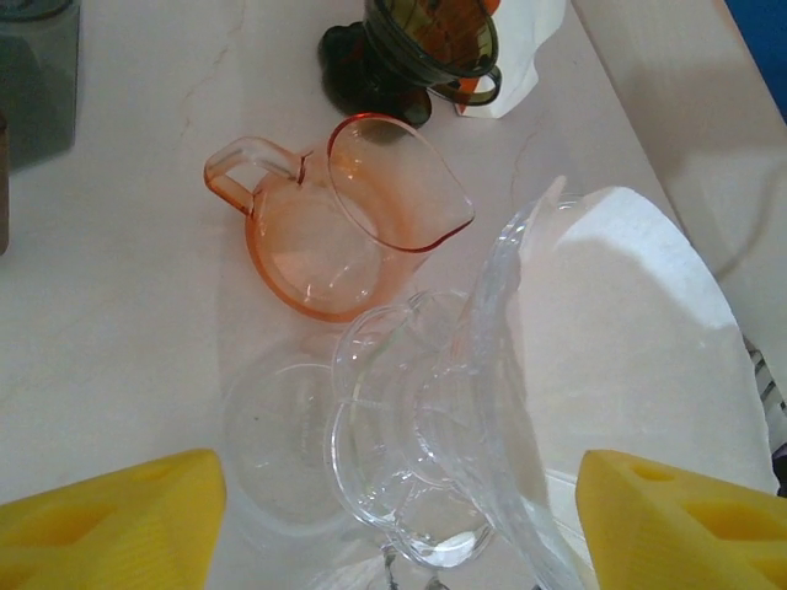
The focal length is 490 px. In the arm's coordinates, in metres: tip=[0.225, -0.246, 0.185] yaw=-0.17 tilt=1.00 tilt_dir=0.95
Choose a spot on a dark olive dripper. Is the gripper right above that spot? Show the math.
Dark olive dripper: pixel (411, 46)
Spot straight below the gripper: (198, 493)
Gap right in the image ≈ 0.065 m
Gap up in the image ≈ 0.243 m
Image right, in the arm's axes = (cos(yaw), sin(yaw)) = (cos(-0.17), sin(-0.17)) = (0.986, -0.169)
Image up, in the arm's axes = (-sin(yaw), cos(yaw)) = (0.169, 0.986)
Move = gap right * image right + gap up * image up = 0.065 * (0.986, -0.169) + 0.243 * (0.169, 0.986) = (0.105, 0.229) m
Target = tip + move = (0.225, -0.246) + (0.105, 0.229) = (0.330, -0.017) m
Distance to move = sqrt(0.105^2 + 0.229^2) = 0.252 m
Lined up (within 0.02 m)? 0.252 >= 0.02, so no
